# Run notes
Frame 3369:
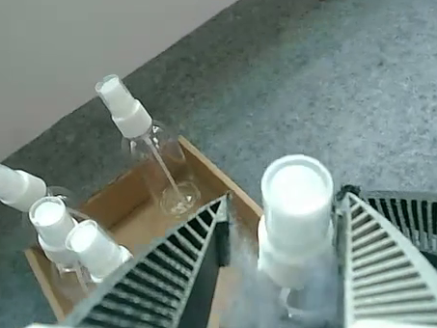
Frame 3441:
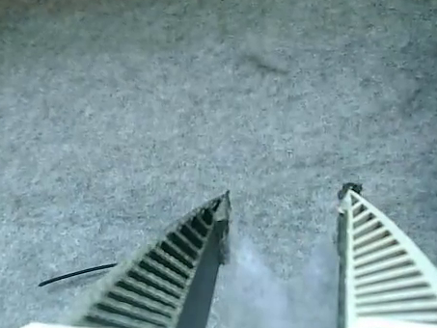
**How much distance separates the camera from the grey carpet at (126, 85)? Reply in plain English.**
Maybe 0.312m.

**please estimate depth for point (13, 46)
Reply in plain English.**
Approximately 0.367m.

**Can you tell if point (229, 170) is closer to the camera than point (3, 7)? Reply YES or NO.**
YES

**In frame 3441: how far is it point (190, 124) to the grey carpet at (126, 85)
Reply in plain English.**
Approximately 0.064m.

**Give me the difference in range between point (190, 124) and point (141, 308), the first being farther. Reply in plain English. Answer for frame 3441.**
Something like 0.187m.

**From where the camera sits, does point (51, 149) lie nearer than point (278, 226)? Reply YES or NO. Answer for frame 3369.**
NO

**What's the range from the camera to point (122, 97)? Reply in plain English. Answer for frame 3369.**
Point (122, 97) sits about 0.291m away.

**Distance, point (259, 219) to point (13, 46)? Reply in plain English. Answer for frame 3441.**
It's about 0.264m.

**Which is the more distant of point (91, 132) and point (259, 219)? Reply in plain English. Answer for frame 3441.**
Point (91, 132) is further away.

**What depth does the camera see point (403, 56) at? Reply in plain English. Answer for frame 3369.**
Close to 0.437m.

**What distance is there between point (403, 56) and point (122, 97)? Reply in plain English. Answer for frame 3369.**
Around 0.301m.

